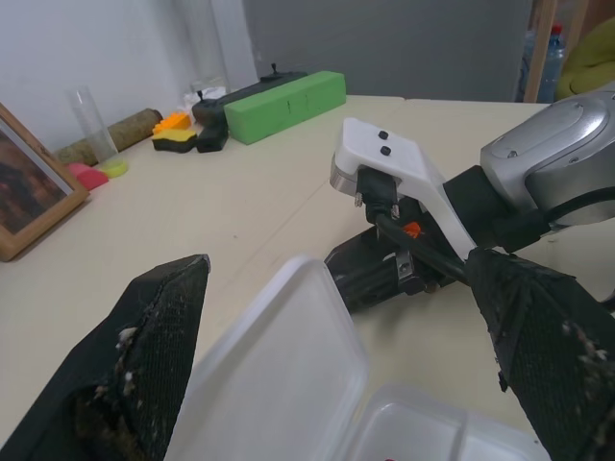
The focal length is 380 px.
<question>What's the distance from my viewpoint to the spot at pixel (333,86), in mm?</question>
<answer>About 638 millimeters.</answer>
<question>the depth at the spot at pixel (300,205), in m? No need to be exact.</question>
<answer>About 0.41 meters.</answer>
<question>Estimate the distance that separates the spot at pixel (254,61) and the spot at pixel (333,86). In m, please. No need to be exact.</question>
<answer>About 0.38 meters.</answer>
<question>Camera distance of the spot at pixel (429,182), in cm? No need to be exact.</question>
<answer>About 19 centimeters.</answer>
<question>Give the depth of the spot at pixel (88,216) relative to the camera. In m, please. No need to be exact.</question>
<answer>About 0.48 meters.</answer>
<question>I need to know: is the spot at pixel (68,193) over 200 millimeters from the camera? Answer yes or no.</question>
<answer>Yes.</answer>
